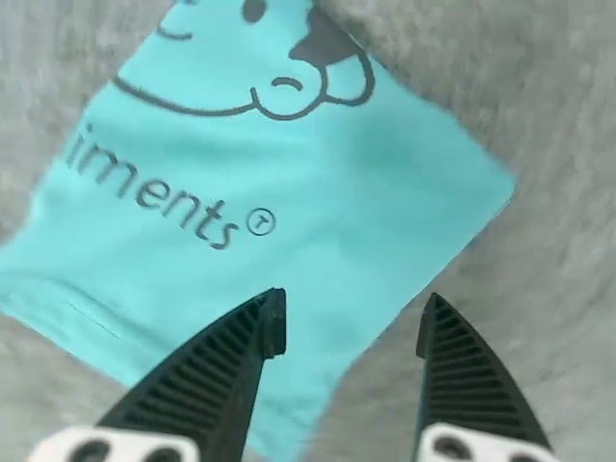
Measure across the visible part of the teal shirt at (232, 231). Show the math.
Real size ≈ 19.0 cm
Endpoints: (114, 378), (373, 58)
Apparent size = √((373 − 114)² + (378 − 58)²) = 412 px
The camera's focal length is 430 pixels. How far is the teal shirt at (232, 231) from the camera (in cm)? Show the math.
Depth = focal length × real size ÷ apparent size = 430 × 19.0 ÷ 412 = 19.8 cm
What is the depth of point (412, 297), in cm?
20.8
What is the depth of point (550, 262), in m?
0.21
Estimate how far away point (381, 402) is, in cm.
21.7
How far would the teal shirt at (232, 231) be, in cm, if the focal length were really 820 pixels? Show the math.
Depth = focal length × real size ÷ apparent size = 820 × 19.0 ÷ 412 = 37.8 cm
